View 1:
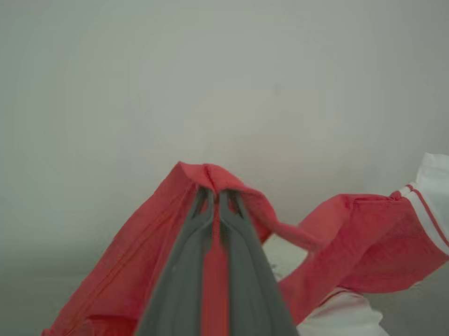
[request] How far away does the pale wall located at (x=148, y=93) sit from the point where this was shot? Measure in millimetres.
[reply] 279 mm
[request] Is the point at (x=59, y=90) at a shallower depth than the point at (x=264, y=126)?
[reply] yes
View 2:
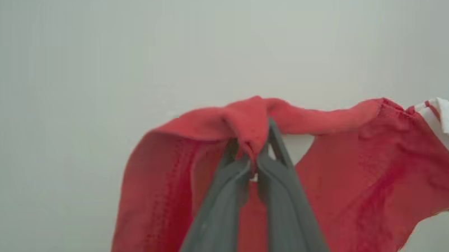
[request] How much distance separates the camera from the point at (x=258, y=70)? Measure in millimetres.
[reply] 300 mm
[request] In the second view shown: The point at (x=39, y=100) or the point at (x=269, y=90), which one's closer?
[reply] the point at (x=39, y=100)
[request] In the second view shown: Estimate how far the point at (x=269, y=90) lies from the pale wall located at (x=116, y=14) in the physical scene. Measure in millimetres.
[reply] 174 mm
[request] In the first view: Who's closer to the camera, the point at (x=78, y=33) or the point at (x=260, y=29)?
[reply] the point at (x=78, y=33)
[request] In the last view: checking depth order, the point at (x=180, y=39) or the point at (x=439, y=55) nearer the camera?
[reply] the point at (x=180, y=39)
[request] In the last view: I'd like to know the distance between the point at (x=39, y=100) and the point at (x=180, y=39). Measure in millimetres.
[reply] 136 mm
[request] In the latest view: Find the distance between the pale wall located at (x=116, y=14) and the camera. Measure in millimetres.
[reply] 251 mm
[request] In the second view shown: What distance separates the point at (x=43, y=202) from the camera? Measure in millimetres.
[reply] 272 mm
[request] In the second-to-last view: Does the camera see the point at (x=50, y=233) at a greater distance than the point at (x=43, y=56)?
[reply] yes
